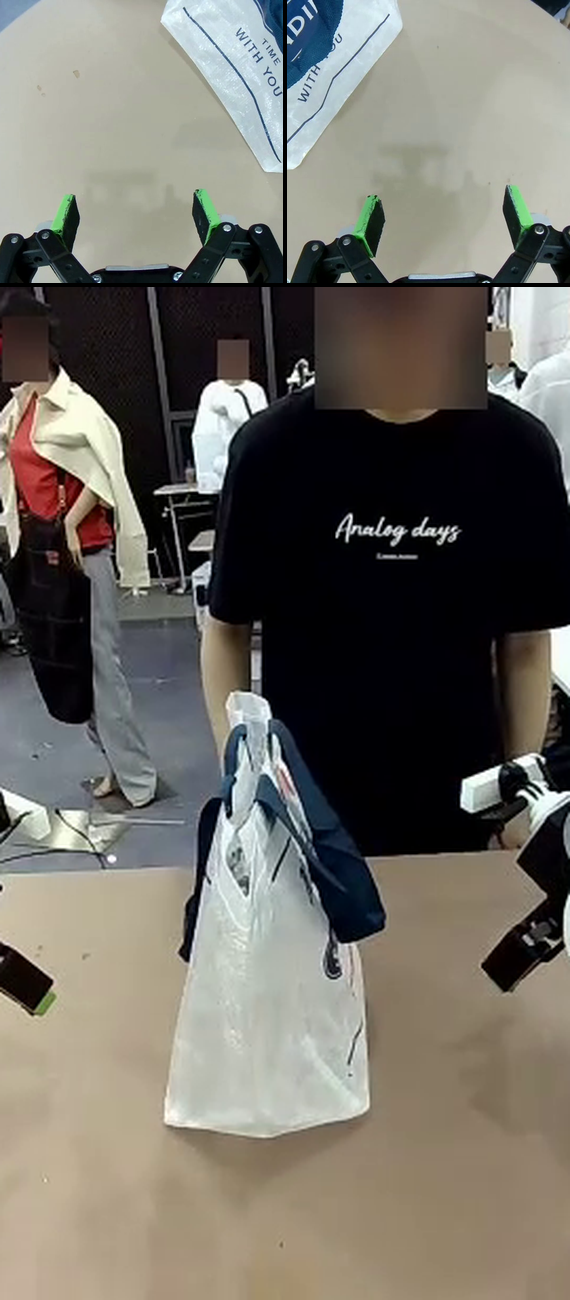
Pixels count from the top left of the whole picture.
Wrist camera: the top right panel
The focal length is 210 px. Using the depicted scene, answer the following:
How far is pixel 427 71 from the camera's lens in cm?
26.3

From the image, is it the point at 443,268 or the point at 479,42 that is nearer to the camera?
the point at 443,268

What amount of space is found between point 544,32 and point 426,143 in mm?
278

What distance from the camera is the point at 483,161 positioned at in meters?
0.26

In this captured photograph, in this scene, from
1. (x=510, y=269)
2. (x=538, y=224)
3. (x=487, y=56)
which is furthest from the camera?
(x=487, y=56)

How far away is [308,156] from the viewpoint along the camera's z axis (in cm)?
23.6

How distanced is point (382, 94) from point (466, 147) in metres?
0.12

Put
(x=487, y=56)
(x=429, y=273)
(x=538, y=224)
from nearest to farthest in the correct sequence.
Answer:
(x=538, y=224) < (x=429, y=273) < (x=487, y=56)

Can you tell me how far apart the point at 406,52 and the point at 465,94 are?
0.10 metres

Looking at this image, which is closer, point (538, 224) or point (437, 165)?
point (538, 224)

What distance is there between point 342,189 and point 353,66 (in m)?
0.14

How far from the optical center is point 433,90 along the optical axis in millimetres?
261

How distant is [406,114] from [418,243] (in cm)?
15.8

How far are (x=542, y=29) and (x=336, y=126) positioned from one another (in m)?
0.36

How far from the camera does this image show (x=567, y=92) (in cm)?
28.5

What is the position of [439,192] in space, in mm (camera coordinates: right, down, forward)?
(13, 60, 248)

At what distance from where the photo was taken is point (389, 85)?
256mm

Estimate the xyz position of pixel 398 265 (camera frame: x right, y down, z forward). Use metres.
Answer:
(-0.037, 0.154, 0.233)

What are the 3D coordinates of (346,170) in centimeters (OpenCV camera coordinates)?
(-9.7, 3.5, 24.0)

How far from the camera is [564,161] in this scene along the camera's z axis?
0.27 metres

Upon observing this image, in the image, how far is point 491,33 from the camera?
28.0 centimetres

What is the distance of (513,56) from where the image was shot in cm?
27.9

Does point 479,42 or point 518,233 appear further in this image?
point 479,42
